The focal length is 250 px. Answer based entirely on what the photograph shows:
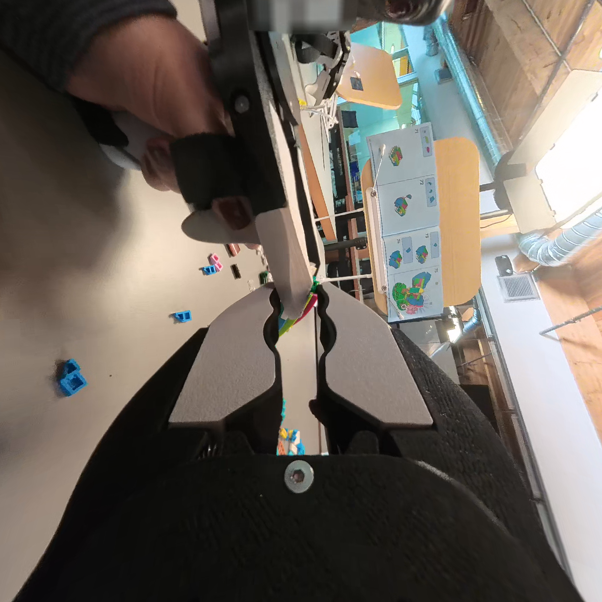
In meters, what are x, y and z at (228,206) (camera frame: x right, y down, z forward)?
(-0.033, -0.043, 0.114)

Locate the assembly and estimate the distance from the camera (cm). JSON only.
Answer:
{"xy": [288, 325], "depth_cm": 14.0}

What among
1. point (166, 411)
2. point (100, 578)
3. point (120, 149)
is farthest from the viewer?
point (120, 149)

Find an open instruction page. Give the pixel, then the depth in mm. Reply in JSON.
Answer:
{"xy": [410, 228], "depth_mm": 521}

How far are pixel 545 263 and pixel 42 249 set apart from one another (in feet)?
12.336

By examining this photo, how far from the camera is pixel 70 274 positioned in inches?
4.88

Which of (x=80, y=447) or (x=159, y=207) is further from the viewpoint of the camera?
(x=159, y=207)

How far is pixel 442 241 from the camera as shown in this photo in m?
0.534

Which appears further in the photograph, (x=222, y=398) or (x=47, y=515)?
(x=47, y=515)

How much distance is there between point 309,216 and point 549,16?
5645 millimetres

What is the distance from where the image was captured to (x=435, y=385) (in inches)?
2.88

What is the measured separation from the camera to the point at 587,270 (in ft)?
10.332

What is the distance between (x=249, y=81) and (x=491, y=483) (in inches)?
5.07

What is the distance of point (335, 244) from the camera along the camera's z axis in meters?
0.875

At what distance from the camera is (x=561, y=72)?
3.026 m

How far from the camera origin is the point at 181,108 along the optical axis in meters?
0.102

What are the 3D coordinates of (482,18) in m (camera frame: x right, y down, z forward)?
(3.105, -4.836, 4.317)

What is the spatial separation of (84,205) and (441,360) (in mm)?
4330

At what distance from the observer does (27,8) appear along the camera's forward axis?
0.284 feet
